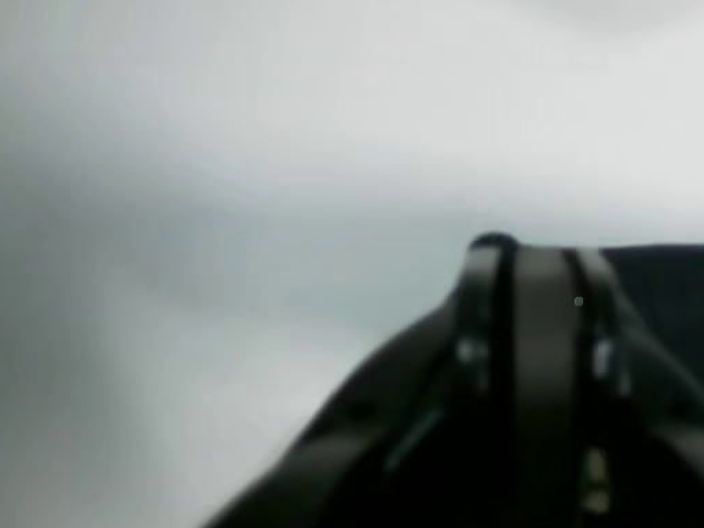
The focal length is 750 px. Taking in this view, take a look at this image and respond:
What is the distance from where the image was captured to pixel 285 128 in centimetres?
22.7

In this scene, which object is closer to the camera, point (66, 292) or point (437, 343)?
point (437, 343)

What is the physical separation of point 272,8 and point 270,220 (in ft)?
0.216

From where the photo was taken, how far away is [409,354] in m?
0.096

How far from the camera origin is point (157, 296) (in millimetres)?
219

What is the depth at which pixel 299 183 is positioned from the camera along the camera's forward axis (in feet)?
0.729

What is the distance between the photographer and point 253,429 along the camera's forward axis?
207 mm

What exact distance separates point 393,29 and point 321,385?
0.357ft

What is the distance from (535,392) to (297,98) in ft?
0.502

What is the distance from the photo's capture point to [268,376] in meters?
0.210

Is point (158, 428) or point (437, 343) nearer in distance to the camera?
point (437, 343)

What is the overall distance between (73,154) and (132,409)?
7.3cm

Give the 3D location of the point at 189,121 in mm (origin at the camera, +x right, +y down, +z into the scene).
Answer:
(-44, -40, 231)

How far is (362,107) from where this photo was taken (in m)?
0.227

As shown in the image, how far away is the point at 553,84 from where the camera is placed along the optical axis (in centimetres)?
22.3

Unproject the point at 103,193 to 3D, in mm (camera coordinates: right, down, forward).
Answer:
(-66, -19, 228)

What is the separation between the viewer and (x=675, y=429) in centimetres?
7.6

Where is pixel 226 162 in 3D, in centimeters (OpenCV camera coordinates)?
(-3.3, -2.8, 22.6)

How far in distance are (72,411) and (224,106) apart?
93mm

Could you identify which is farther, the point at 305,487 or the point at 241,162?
the point at 241,162
